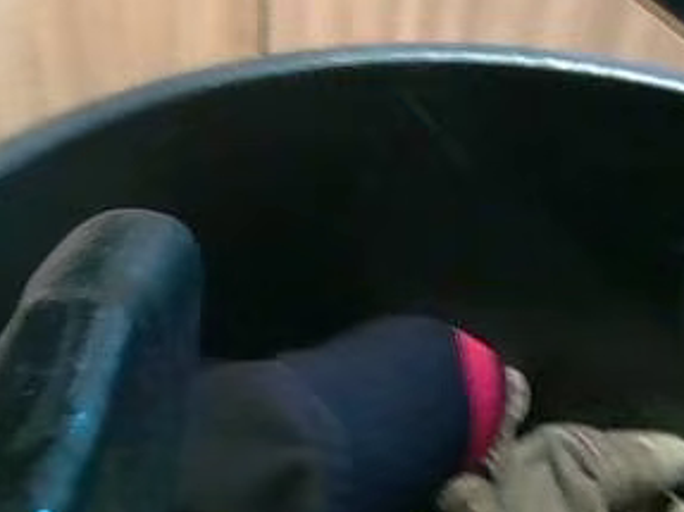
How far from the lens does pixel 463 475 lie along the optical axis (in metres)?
0.305

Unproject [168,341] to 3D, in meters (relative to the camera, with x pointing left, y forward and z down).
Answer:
(0.015, 0.083, 0.007)

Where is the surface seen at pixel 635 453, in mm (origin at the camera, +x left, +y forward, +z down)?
(-97, 325, 65)

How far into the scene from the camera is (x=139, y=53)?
121.4 cm

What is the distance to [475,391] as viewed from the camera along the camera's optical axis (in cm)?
28.5

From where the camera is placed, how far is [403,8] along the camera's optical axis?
0.905 meters

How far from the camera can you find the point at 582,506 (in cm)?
31.5

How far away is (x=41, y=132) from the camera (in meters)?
0.223

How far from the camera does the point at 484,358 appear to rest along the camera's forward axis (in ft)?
0.955

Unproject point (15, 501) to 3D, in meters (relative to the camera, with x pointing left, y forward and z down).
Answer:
(0.020, 0.062, 0.015)

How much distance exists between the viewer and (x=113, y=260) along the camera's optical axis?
0.280 feet

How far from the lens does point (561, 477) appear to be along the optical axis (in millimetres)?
319
